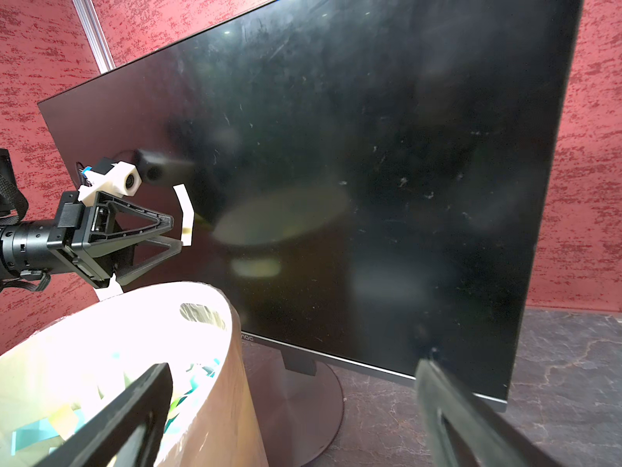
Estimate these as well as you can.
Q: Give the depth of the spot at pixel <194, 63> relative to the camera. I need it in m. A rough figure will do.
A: 0.24 m
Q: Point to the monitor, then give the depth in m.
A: <366, 161>, 0.23 m
